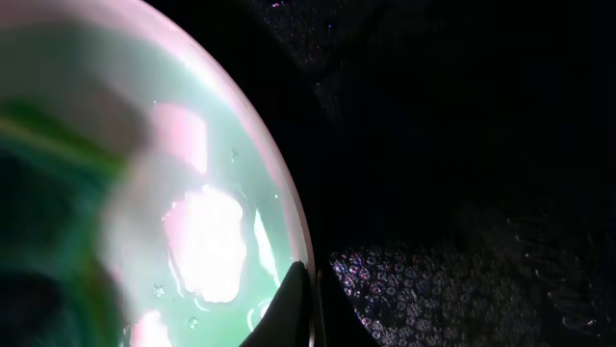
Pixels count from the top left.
Prompt: What's the camera depth reading for the spot at pixel 230,130, in mm? Number only.
Response: 98

Prompt: The spot at pixel 189,69 from the spot at pixel 253,233, distance, in mm? Number only.
Response: 56

Prompt: How far does the spot at pixel 189,69 lie from the point of view of this shot, in mm? Number only.
Response: 97

